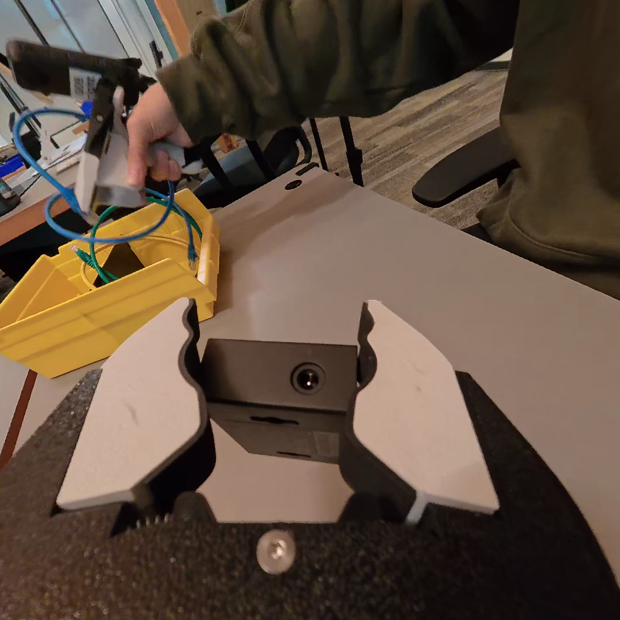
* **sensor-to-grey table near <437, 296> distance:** 0.330 m.
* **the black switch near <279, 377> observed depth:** 0.103 m.
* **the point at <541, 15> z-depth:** 0.296 m.
